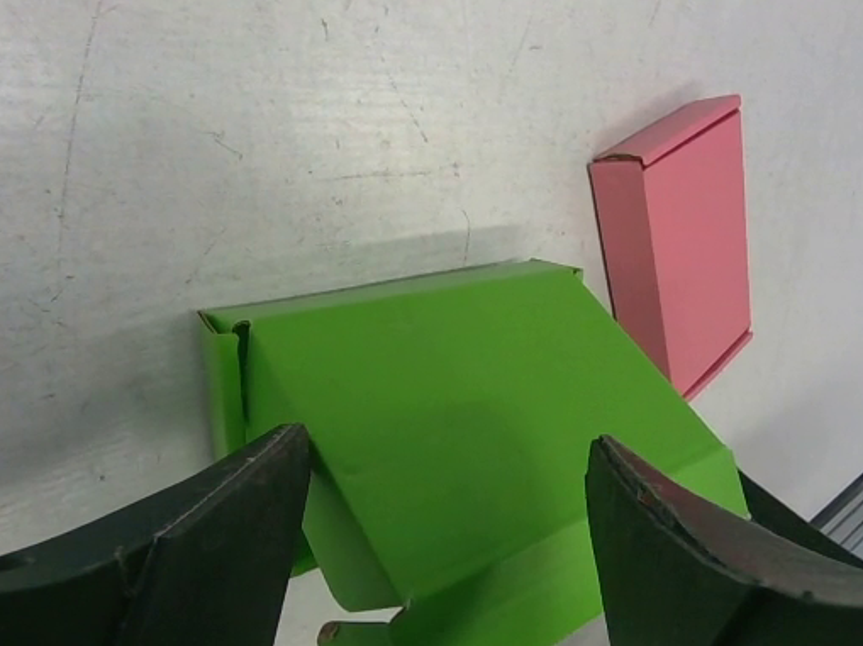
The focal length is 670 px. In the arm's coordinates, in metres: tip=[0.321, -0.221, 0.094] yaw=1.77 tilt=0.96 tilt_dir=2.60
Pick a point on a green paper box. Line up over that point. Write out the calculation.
Green paper box: pixel (455, 394)
Going straight down, the gripper lands at: (411, 432)
Error right in the picture: about 0.020 m
Error up in the picture: about 0.004 m
Picture right, in the arm's axes = (cos(yaw), sin(yaw)) = (cos(1.77), sin(1.77)) = (-0.198, 0.980)
Picture up, in the arm's axes = (-sin(yaw), cos(yaw)) = (-0.980, -0.198)
Move = error right * picture right + error up * picture up = 0.020 * (-0.198, 0.980) + 0.004 * (-0.980, -0.198) = (-0.008, 0.019) m
Goal = tip + move = (0.321, -0.221) + (-0.008, 0.019) = (0.313, -0.202) m
Distance to move = sqrt((-0.008)^2 + 0.019^2) = 0.021 m
Lined up before the move (within 0.02 m)? 0.021 >= 0.02, so no
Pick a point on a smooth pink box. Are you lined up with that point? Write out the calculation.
Smooth pink box: pixel (668, 192)
Going straight down, the gripper lands at: (411, 432)
Error right in the picture: about 0.169 m
Error up in the picture: about 0.059 m
Picture right, in the arm's axes = (cos(yaw), sin(yaw)) = (cos(1.77), sin(1.77)) = (-0.198, 0.980)
Picture up, in the arm's axes = (-sin(yaw), cos(yaw)) = (-0.980, -0.198)
Move = error right * picture right + error up * picture up = 0.169 * (-0.198, 0.980) + 0.059 * (-0.980, -0.198) = (-0.091, 0.154) m
Goal = tip + move = (0.321, -0.221) + (-0.091, 0.154) = (0.230, -0.067) m
Distance to move = sqrt((-0.091)^2 + 0.154^2) = 0.179 m
Lined up (within 0.02 m)? 0.179 >= 0.02, so no
